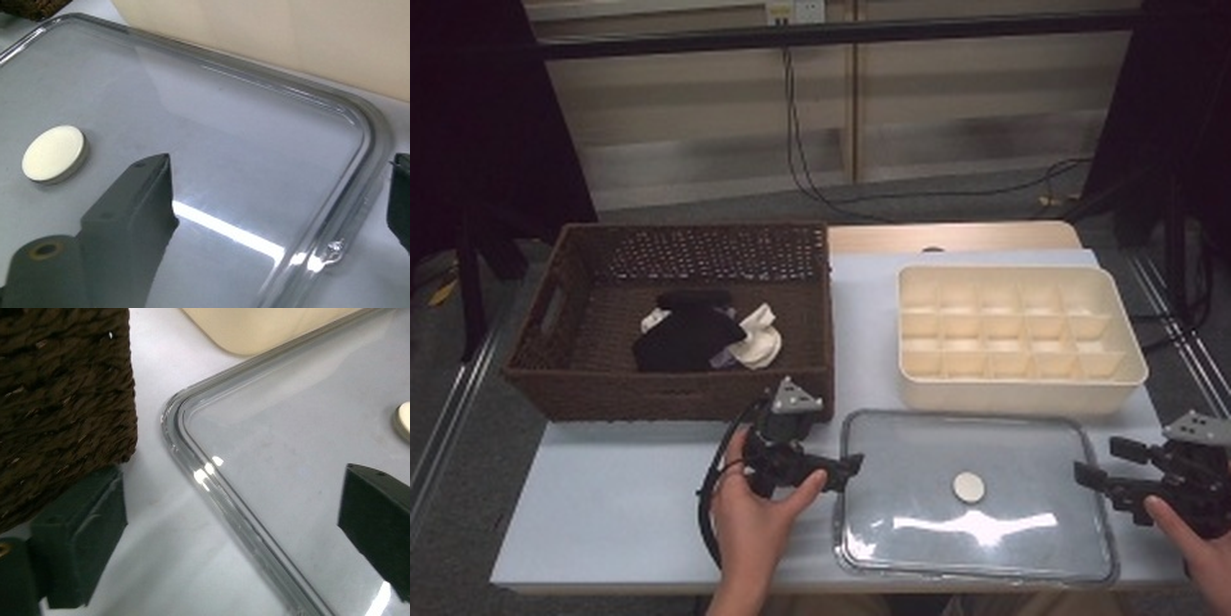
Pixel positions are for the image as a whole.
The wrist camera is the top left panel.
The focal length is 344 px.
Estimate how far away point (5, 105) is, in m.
0.238
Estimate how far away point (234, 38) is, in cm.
19.0
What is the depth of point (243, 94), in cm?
18.7
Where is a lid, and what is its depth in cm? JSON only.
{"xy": [253, 132], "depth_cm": 16.9}
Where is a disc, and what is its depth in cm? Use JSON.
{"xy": [55, 154], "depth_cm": 18.3}
